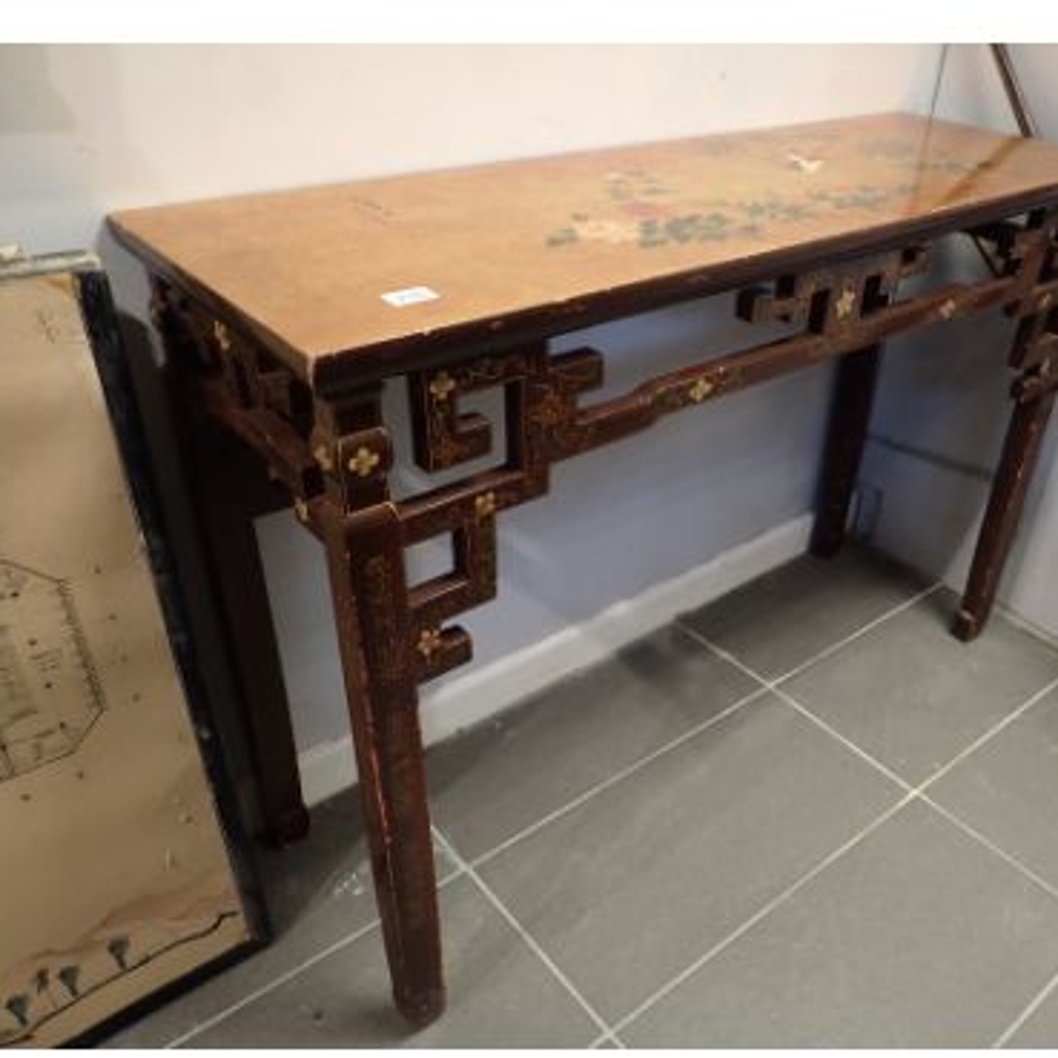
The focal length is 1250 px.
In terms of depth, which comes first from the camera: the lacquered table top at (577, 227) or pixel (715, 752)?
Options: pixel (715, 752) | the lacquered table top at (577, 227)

the lacquered table top at (577, 227)

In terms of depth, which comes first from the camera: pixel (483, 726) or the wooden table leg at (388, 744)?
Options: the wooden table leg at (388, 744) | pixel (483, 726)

the wooden table leg at (388, 744)

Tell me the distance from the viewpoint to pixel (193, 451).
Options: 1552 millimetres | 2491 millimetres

1552 millimetres

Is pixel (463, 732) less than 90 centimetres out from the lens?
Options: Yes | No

No

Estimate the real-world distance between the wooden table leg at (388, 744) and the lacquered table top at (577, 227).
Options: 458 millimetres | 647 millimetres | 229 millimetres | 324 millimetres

647 millimetres

